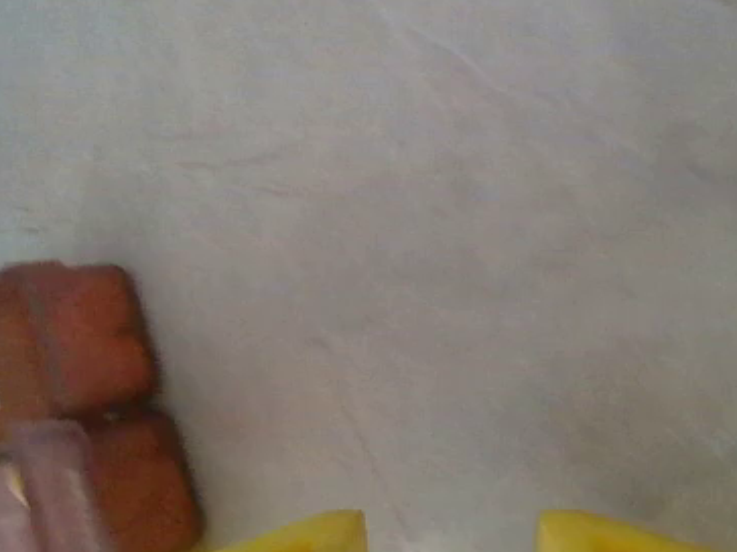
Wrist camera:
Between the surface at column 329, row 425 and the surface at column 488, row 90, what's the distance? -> 5.8 cm
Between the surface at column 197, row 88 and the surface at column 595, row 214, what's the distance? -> 7.5 cm
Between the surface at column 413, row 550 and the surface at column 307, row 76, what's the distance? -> 7.4 cm
